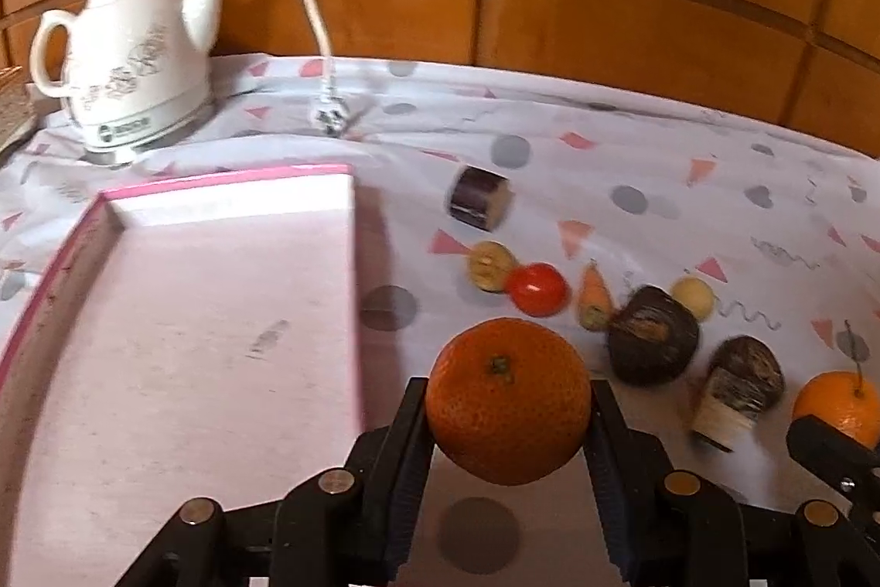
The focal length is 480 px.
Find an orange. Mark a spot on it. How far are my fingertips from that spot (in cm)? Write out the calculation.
Where the fingertips would meet: pixel (504, 389), depth ≈ 13.1 cm
Orange: pixel (508, 397), depth ≈ 9.8 cm
Forward = object depth − fingertip depth = 9.8 − 13.1 = -3.3 cm
Right of the fingertips ≈ 0.1 cm
Down from the fingertips ≈ -0.7 cm
Straight-line distance = √(forward² + right² + down²) = √((-3.3)² + 0.1² + (-0.7)²) = 3.4 cm
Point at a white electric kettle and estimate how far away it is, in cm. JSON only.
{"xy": [134, 83], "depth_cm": 28.6}
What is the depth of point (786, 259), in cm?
33.3
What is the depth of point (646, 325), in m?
0.221
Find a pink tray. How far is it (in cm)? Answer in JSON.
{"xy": [177, 360], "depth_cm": 18.2}
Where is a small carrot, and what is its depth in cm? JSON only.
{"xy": [594, 304], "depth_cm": 23.7}
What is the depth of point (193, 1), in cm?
30.7
